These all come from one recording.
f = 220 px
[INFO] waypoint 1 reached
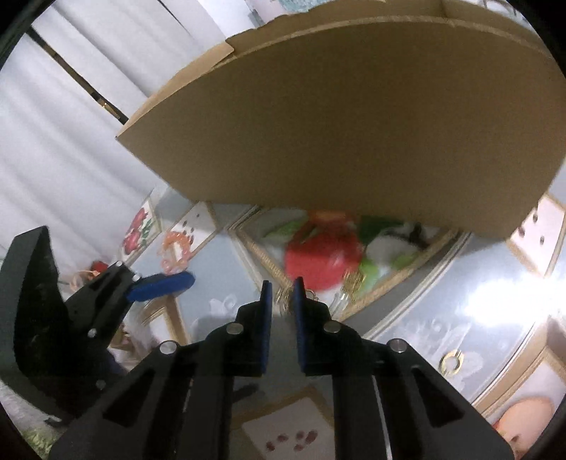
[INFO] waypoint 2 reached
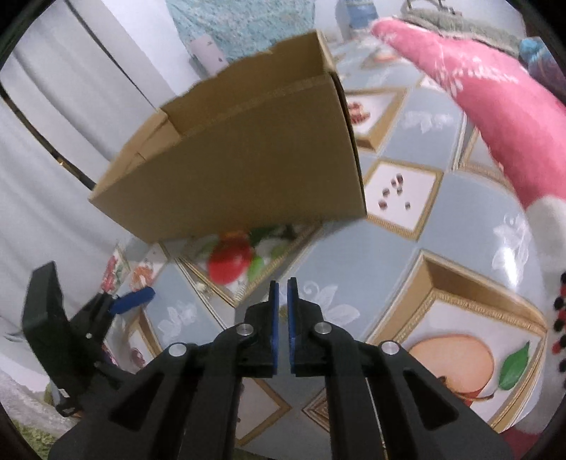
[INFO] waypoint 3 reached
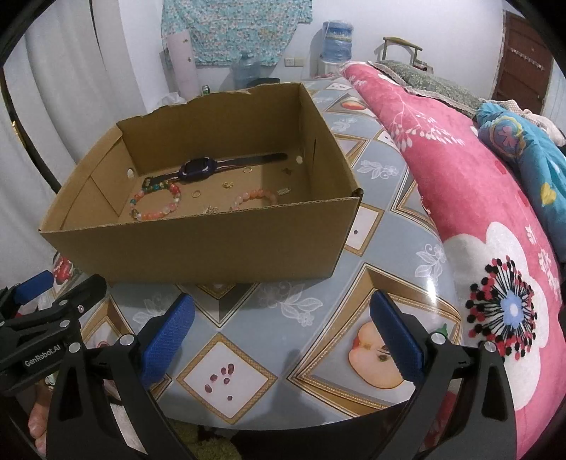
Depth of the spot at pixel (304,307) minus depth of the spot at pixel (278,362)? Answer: by 2.9 centimetres
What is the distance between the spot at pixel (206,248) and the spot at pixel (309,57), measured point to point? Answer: Approximately 214.6 centimetres.
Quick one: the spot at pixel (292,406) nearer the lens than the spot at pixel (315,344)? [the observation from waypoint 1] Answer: nope
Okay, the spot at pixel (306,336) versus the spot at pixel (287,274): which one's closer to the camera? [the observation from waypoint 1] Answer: The spot at pixel (306,336) is closer to the camera.
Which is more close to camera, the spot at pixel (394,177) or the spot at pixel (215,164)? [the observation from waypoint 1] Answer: The spot at pixel (394,177) is closer to the camera.
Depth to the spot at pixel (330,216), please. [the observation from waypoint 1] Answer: 14.3 centimetres, roughly.
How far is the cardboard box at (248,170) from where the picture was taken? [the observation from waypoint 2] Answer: Its depth is about 13.0 centimetres.
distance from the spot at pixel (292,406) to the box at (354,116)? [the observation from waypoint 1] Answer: Roughly 14.4 centimetres.
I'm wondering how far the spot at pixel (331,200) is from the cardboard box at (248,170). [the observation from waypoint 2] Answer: roughly 6.1 centimetres
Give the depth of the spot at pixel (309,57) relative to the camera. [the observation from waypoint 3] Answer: About 149.7 centimetres.
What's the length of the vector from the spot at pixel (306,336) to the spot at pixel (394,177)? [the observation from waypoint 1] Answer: Somewhere around 7.6 centimetres.
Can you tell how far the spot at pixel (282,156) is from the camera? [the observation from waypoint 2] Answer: Depth: 11.7 centimetres.
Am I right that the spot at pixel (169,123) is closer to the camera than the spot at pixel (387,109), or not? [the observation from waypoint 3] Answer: yep
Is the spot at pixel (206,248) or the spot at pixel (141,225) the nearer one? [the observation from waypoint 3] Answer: The spot at pixel (141,225) is closer.
